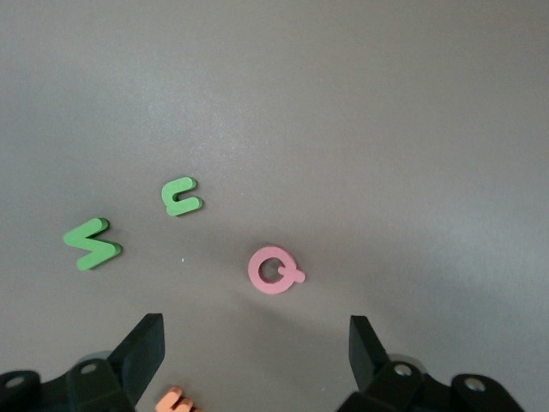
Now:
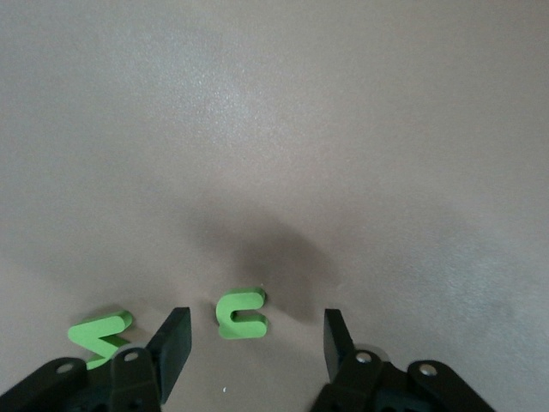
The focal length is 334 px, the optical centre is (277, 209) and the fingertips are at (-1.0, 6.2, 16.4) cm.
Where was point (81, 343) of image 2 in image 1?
[74, 245]
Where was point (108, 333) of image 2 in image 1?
[91, 233]
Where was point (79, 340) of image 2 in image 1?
[72, 242]
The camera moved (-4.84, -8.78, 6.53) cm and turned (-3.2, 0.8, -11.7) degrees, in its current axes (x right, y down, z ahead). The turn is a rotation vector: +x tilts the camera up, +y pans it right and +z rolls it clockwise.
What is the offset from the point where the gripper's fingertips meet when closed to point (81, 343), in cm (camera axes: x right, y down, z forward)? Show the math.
Same point in image 1: (74, 245)
Lens distortion: small
Without the rotation = (74, 245) rotated by (3.2, -0.8, 11.7) degrees = (67, 184)
Disparity in y = 184 - 343 = -159 px
Pixels from centre = 184 - 209 = -25 px
Depth = (focal length · move down - pixels from centre · move ahead) / disparity = (334 · (-8.78) - (-25) · 6.53) / (-159) = (-2932.52 - (-163.25)) / (-159) = -2769.27 / (-159) = 17.4 cm
Right of the camera ≈ -10.4 cm
Down from the camera ≈ 7.1 cm
From the fingertips = (right, down, depth) - fingertips = (-10.4, 7.1, 17.4) - (-1.0, 6.2, 16.4) = (-9.4, 0.9, 1.0) cm
Between the fingers? no
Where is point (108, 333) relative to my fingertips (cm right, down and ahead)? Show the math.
Same point in image 1: (91, 233)
Lens distortion: small
Without the rotation = (91, 233) rotated by (3.2, -0.8, 11.7) degrees = (86, 176)
Disparity in y = 176 - 333 = -157 px
Pixels from centre = 176 - 209 = -33 px
Depth = (focal length · move down - pixels from centre · move ahead) / disparity = (334 · (-8.78) - (-33) · 6.53) / (-157) = (-2932.52 - (-215.49)) / (-157) = -2717.03 / (-157) = 17.3 cm
Right of the camera = (x - centre x) · depth / focal length = (108 - 277) · 17.3 / 334 = -8.8 cm
Down from the camera = (y - centre y) · depth / focal length = (333 - 209) · 17.3 / 334 = 6.4 cm
From the fingertips = (right, down, depth) - fingertips = (-8.8, 6.4, 17.3) - (-1.0, 6.2, 16.4) = (-7.8, 0.2, 0.9) cm
Between the fingers? no
